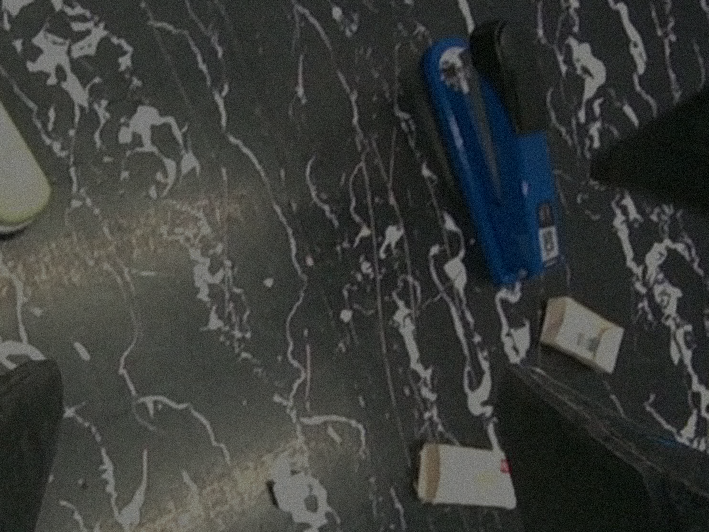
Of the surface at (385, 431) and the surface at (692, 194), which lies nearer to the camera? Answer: surface at (692, 194)
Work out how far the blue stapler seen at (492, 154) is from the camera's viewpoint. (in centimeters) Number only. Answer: 44.8
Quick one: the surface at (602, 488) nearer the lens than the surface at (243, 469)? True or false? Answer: True.
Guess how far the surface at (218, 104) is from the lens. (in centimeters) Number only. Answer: 39.1
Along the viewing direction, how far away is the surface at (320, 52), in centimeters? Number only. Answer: 42.6
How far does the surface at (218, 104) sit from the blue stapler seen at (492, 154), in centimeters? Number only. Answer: 16.2
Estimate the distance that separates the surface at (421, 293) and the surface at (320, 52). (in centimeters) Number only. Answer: 14.9
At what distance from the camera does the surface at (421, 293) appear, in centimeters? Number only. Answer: 44.0
